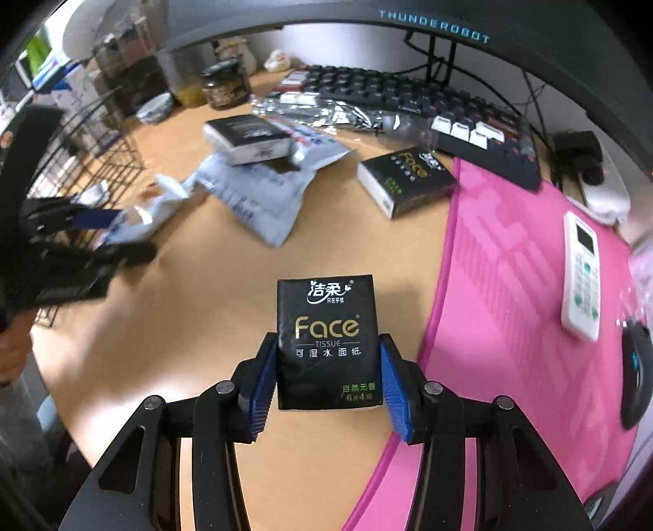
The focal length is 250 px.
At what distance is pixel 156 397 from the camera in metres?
0.064

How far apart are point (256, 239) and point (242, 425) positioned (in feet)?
0.413

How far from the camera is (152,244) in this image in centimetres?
16.3

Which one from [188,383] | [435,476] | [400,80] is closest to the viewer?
[435,476]

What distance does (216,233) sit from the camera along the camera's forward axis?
17.2 centimetres

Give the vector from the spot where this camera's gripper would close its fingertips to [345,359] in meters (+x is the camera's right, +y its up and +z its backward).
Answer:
(0.008, 0.001, 0.026)

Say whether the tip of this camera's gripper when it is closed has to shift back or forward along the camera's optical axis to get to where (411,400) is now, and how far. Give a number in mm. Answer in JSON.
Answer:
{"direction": "back", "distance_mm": 59}

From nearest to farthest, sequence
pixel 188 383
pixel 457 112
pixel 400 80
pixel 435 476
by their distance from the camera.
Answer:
1. pixel 435 476
2. pixel 188 383
3. pixel 457 112
4. pixel 400 80

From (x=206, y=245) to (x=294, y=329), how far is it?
4.09 inches

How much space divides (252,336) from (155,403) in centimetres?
8.0

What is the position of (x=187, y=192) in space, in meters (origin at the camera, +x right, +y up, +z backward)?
(-0.110, 0.066, -0.172)

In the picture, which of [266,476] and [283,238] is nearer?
[266,476]

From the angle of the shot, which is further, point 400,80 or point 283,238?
point 400,80

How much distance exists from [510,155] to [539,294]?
122mm

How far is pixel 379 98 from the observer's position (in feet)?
0.627

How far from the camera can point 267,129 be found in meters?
0.157

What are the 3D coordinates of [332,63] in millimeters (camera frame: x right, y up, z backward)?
(11, 314, -277)

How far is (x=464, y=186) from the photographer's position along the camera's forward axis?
0.171 meters

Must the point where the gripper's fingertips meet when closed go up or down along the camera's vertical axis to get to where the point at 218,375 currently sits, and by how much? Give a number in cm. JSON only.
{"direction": "down", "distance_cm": 2.3}

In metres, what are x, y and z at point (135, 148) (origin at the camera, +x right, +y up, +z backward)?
(-0.279, 0.186, -0.258)

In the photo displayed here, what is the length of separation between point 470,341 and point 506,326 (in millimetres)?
29

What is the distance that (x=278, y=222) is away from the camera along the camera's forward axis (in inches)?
6.11

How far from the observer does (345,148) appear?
0.180 m

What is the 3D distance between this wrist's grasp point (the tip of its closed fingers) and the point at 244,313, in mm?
54

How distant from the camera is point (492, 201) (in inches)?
6.45

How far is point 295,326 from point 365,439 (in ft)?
0.243

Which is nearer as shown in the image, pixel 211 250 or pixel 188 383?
pixel 188 383
